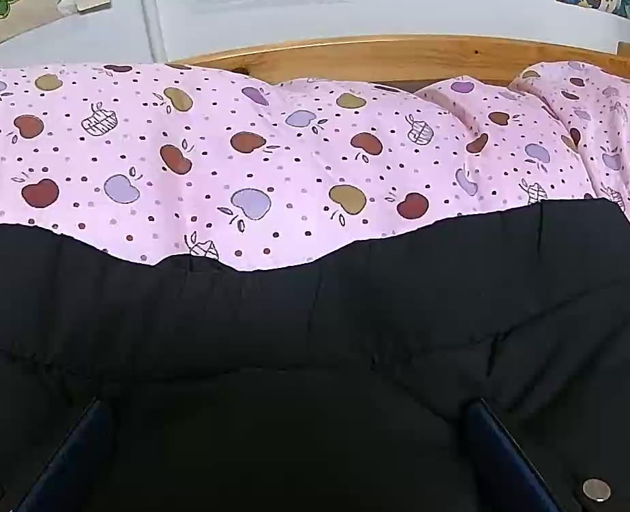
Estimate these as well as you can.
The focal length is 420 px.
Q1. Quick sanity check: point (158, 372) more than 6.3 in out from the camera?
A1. No

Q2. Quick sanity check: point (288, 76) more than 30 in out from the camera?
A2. No

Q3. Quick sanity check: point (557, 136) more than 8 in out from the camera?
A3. Yes

